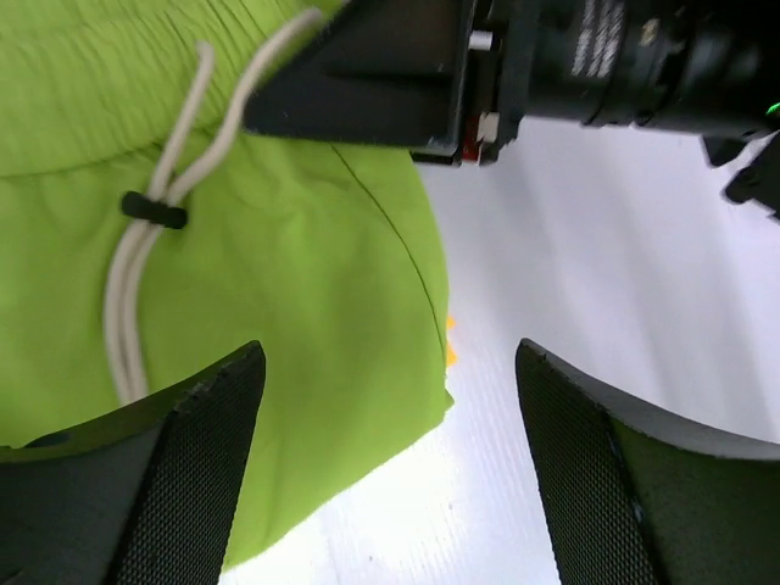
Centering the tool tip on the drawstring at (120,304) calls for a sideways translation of 11.0 centimeters to the left.
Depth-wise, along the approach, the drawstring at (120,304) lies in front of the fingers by 4.3 centimeters.
